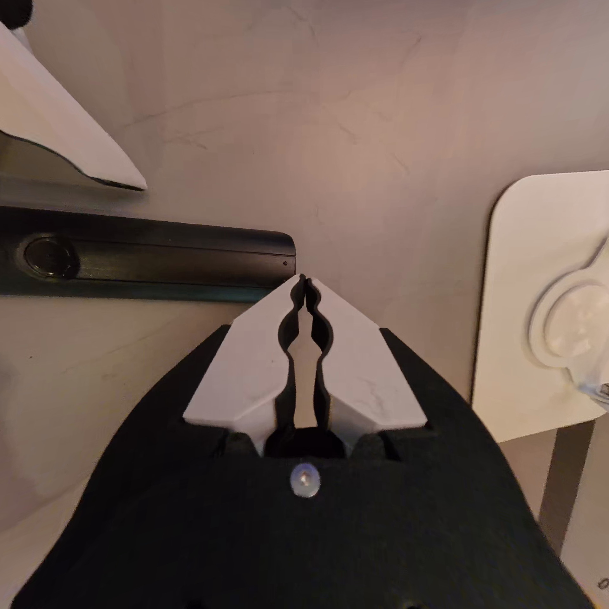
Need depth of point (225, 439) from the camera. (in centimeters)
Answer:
approximately 6.1 cm
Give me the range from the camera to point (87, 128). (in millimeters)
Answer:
approximately 100 mm
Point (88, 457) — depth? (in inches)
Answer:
approximately 6.8 in
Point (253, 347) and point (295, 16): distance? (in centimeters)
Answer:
approximately 17.3 cm
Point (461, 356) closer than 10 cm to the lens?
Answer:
no
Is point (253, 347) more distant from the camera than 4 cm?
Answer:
yes
